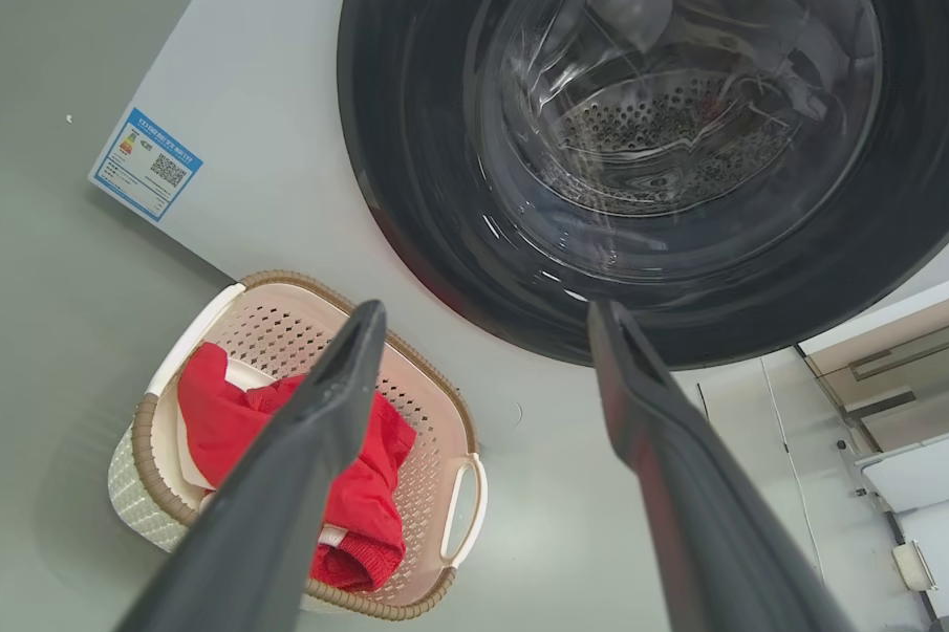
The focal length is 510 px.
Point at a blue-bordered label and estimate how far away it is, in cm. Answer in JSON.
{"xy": [146, 170], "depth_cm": 47.8}
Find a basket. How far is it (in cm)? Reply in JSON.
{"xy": [272, 320], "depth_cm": 48.8}
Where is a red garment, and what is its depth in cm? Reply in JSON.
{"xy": [225, 414], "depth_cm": 43.6}
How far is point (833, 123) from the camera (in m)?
0.380
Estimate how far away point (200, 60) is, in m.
0.406
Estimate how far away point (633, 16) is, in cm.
37.8
